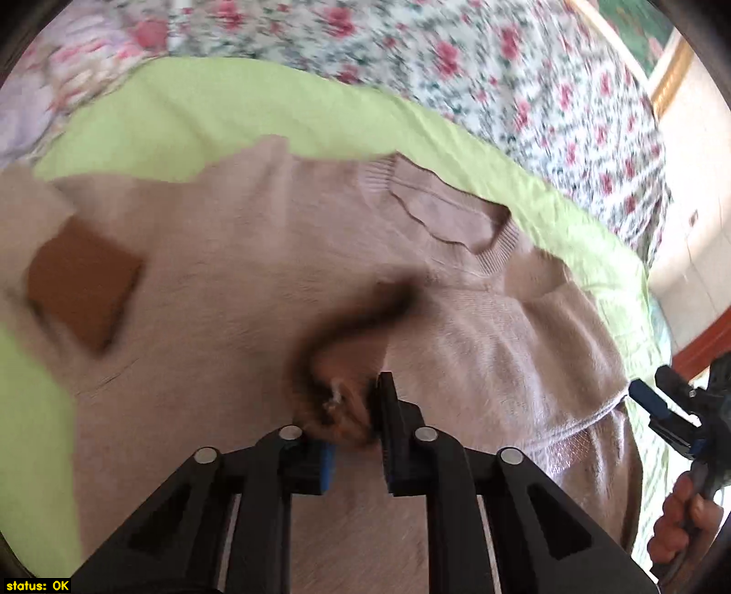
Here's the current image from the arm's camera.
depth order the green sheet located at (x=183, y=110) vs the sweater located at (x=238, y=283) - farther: the green sheet
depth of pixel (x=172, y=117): 0.158 meters
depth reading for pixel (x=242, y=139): 0.175 meters
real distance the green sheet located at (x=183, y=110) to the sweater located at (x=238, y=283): 0.187 meters
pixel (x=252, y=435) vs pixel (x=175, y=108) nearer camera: pixel (x=252, y=435)
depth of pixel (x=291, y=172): 0.182 meters
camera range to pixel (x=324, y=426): 0.082 meters
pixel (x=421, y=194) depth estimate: 0.229 meters
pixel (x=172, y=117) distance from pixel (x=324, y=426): 0.260 meters
